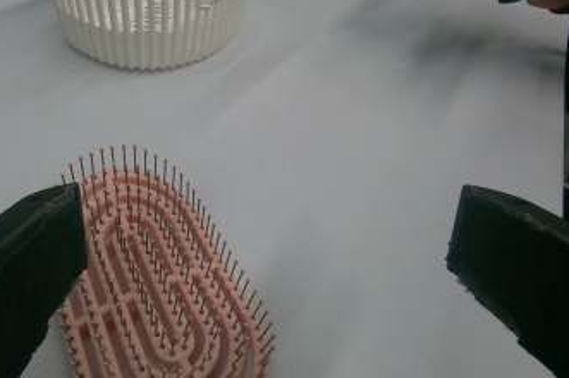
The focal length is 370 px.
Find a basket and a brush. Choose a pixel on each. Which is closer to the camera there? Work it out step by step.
Basket: pixel (145, 18), depth ≈ 23.0 cm
Brush: pixel (162, 282), depth ≈ 15.4 cm
Depths: 15.4 < 23.0
Closer to the camera: brush
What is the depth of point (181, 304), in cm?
15.1
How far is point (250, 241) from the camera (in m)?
0.189
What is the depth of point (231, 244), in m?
0.186
